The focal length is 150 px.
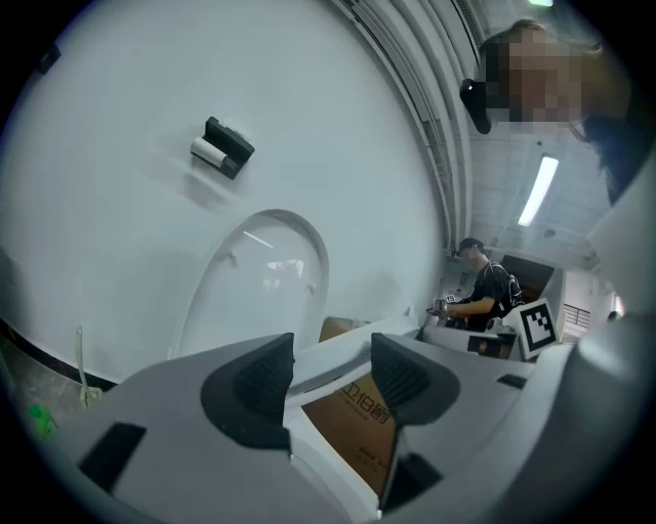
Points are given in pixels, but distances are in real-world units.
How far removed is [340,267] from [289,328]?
1.646ft

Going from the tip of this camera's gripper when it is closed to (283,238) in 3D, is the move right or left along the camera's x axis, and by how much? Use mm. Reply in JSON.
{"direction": "left", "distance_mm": 133}

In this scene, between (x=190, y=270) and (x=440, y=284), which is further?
(x=440, y=284)

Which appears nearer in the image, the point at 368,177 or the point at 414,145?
the point at 368,177

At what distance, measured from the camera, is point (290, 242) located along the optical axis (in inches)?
16.70

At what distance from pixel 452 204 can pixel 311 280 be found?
248.3cm

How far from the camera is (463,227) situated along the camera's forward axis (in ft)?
6.979

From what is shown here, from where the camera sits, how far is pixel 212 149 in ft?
0.990

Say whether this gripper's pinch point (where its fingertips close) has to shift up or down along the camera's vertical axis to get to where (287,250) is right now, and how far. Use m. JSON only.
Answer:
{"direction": "up", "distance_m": 0.085}

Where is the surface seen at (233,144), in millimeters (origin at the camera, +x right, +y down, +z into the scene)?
(-284, -345, 349)

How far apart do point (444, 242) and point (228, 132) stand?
3756 millimetres

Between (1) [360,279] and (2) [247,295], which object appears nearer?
(2) [247,295]

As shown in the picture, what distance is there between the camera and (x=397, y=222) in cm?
121.4

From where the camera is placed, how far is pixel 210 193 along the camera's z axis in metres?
0.399

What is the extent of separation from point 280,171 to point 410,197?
1.259 meters

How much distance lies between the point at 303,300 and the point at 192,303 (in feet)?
0.996

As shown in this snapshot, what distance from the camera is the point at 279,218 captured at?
0.388 meters

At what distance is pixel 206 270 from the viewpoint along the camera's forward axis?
255mm

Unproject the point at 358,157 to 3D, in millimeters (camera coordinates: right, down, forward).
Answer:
(161, -587, 766)

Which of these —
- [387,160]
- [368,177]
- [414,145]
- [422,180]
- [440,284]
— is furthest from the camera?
[440,284]

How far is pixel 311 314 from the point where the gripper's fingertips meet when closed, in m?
0.395

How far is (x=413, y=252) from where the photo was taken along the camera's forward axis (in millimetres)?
1639

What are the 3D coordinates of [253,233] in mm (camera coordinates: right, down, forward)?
(-180, -66, 344)

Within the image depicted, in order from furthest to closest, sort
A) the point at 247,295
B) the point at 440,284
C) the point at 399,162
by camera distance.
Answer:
the point at 440,284, the point at 399,162, the point at 247,295

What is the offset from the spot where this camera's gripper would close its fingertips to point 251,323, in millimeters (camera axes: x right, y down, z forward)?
(-204, 104, 241)

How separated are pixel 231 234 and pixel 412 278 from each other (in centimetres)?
201.1

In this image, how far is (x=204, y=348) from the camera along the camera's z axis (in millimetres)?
261
